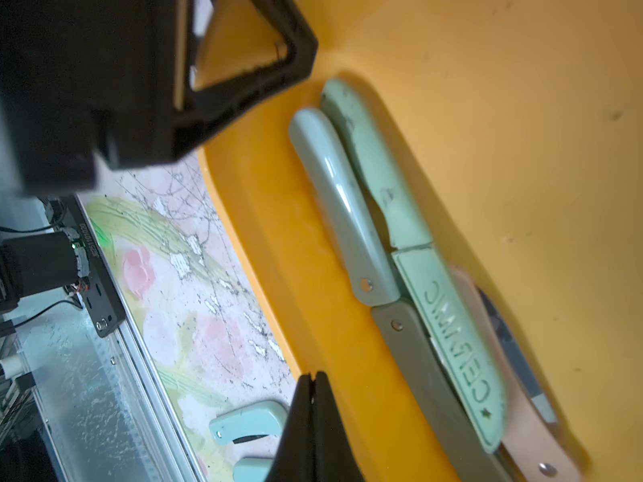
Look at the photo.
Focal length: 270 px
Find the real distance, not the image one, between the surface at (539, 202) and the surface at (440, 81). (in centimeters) 6.1
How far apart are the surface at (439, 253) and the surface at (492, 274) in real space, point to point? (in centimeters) 2.4
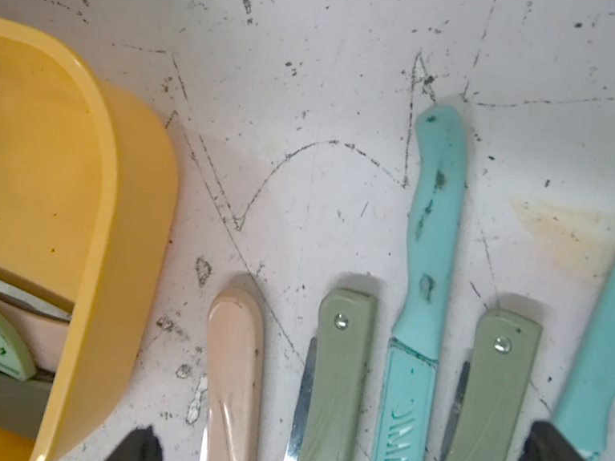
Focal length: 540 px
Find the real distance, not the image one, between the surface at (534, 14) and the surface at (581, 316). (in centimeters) 10.6
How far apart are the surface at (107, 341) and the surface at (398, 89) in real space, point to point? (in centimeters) 13.8
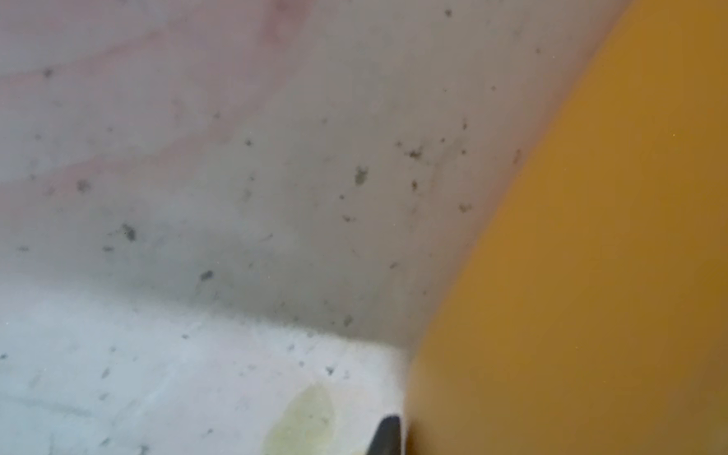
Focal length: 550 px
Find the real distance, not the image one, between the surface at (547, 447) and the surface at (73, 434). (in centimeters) 8.7
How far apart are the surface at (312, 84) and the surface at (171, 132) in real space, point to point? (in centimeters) 2.3
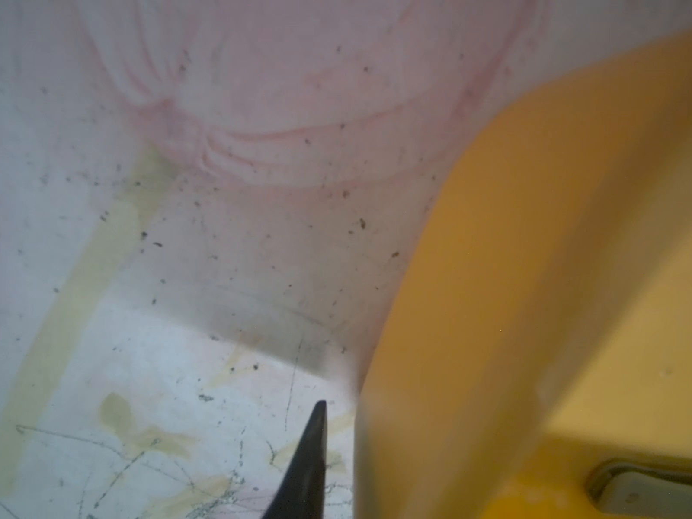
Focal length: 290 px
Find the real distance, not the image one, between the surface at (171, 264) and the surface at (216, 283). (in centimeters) 1.4
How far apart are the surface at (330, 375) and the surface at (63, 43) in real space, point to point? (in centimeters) 11.4
